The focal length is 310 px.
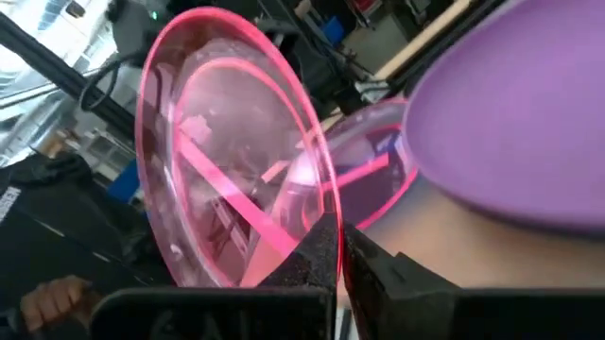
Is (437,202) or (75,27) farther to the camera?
(75,27)

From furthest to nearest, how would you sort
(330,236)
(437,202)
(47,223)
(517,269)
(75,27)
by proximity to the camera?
1. (75,27)
2. (47,223)
3. (437,202)
4. (517,269)
5. (330,236)

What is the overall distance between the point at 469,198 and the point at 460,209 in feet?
0.174

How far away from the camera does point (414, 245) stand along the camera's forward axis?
0.580ft

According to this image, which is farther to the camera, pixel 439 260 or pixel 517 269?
pixel 439 260

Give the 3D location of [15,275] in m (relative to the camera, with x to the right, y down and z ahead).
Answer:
(-0.607, 0.219, 0.638)

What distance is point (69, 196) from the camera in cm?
72.8

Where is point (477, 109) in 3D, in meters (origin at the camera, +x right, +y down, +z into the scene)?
(0.105, -0.038, 0.186)

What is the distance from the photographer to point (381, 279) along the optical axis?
0.062m

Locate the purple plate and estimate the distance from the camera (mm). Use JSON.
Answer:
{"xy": [529, 132], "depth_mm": 154}

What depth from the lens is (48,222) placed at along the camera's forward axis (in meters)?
0.693

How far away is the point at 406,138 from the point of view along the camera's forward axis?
176 millimetres

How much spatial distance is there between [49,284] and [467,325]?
2.826ft

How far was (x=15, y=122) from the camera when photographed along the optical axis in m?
3.227

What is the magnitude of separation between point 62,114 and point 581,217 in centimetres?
442.7

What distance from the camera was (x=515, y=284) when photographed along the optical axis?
0.128m

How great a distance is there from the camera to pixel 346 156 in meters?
0.287

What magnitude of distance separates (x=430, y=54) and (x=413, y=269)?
2.088ft
